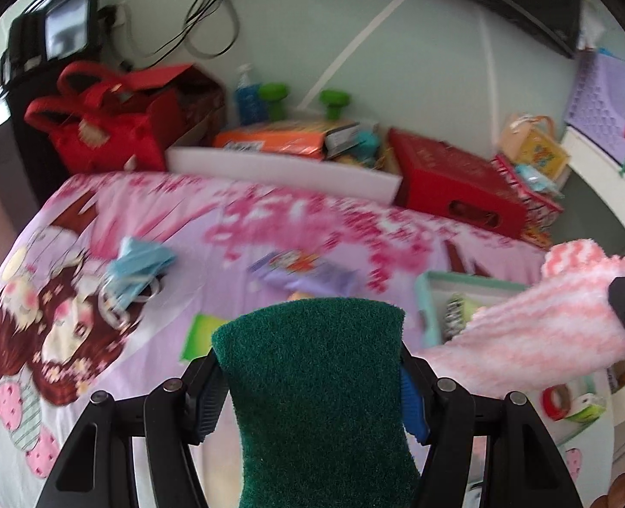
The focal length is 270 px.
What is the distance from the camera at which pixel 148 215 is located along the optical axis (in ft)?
1.047

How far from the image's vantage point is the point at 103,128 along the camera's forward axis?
1.054 feet

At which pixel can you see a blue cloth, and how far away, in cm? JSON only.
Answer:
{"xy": [138, 267], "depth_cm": 22.2}

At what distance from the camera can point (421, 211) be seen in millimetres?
484

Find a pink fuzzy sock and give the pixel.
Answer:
(545,331)

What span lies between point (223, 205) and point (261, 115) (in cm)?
36.9

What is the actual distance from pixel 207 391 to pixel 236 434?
13.4 cm

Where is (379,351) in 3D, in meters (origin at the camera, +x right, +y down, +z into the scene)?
(0.025, 0.036, 0.090)

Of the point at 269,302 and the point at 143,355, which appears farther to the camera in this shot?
the point at 269,302

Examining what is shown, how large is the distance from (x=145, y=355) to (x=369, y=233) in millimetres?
305

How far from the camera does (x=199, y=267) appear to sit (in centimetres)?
27.4

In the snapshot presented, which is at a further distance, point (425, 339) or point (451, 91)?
point (451, 91)

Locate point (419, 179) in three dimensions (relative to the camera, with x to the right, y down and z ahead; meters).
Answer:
(0.203, -0.142, 0.459)

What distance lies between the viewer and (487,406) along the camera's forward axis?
6.2 cm

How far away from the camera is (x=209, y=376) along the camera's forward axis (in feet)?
0.265

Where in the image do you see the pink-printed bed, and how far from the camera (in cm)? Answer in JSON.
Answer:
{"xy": [265, 211], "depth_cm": 35.6}

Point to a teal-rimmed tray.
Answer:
(433, 288)

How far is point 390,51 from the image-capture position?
49.2 centimetres

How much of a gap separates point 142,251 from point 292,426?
0.803 feet

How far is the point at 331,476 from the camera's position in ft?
0.205

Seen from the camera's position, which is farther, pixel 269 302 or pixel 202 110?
pixel 202 110
